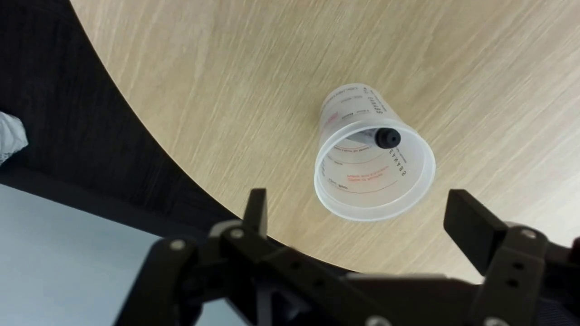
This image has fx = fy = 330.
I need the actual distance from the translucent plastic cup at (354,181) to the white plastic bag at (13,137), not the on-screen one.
roughly 130.5 cm
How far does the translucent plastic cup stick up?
I'd say 11.0 cm.
